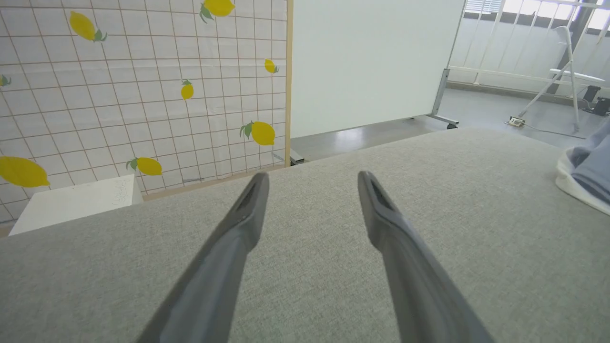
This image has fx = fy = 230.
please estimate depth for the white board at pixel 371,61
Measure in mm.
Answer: 1109 mm
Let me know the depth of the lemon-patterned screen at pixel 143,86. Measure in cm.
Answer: 56 cm
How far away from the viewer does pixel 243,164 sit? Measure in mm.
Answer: 797 mm
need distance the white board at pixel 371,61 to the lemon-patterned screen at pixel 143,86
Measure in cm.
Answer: 95 cm
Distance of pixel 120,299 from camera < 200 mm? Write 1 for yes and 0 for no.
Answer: 1
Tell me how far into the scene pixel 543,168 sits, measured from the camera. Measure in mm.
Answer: 308 mm
